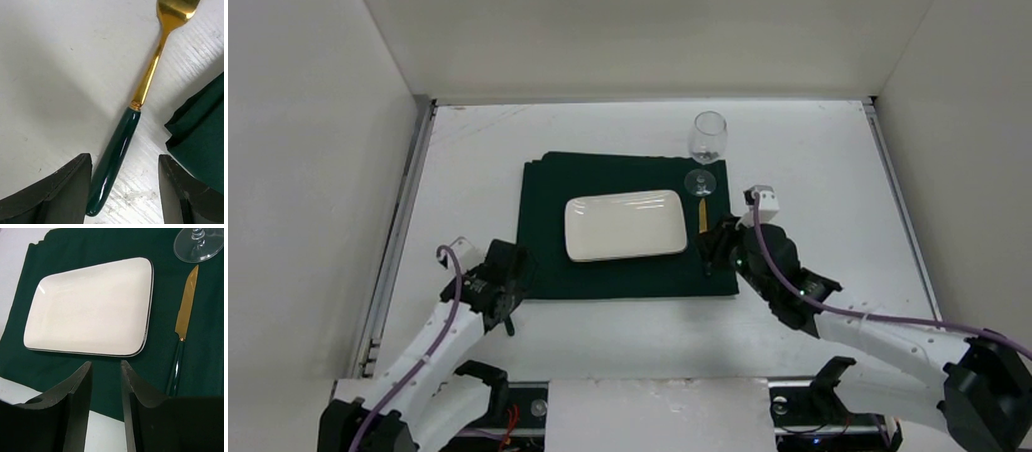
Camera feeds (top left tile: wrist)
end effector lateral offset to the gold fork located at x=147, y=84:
right by 11 mm
